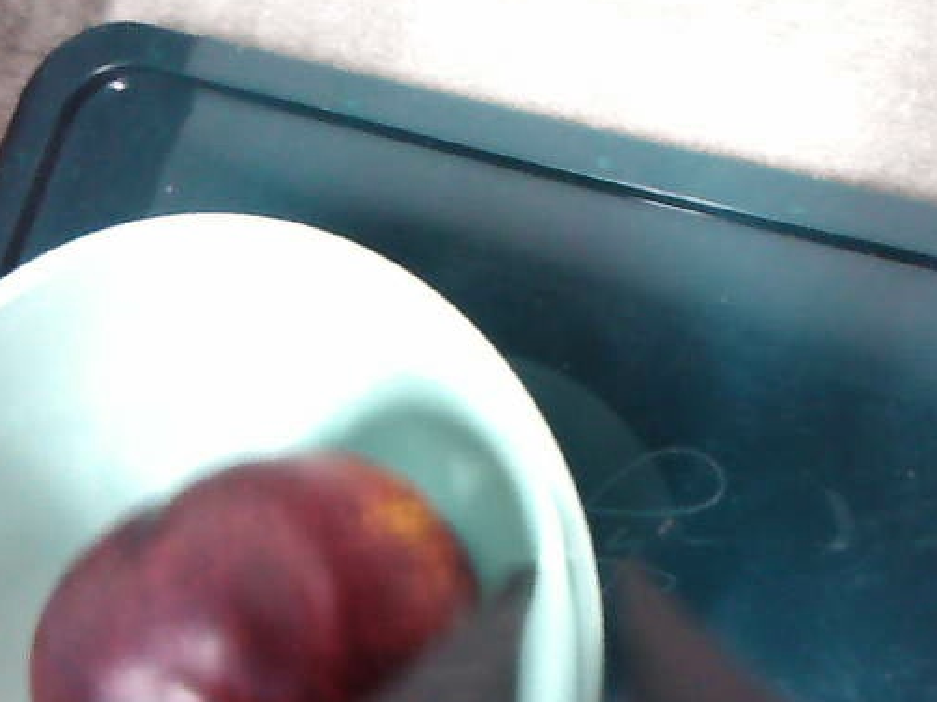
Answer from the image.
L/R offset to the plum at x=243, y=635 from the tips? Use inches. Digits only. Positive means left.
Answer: +1.7
